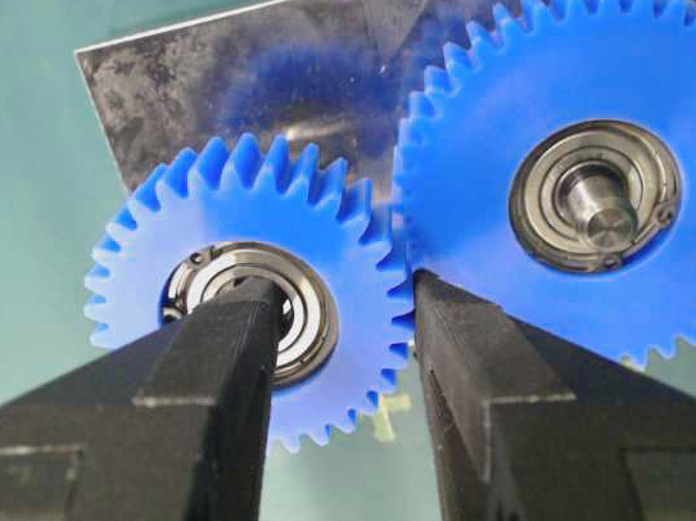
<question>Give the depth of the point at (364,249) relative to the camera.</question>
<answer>Approximately 17.2 cm</answer>
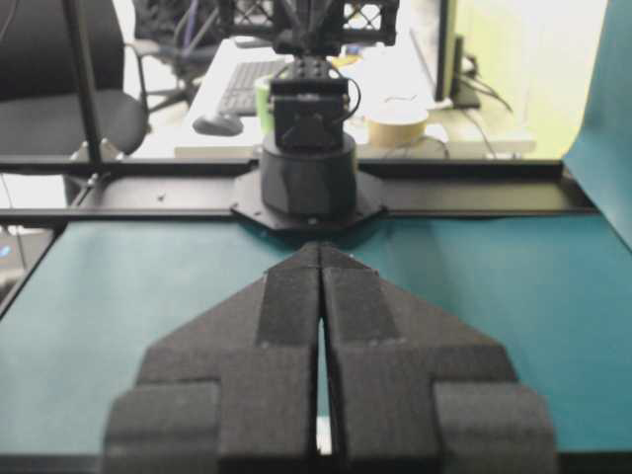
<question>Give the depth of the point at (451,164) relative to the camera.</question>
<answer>Approximately 66.9 cm</answer>
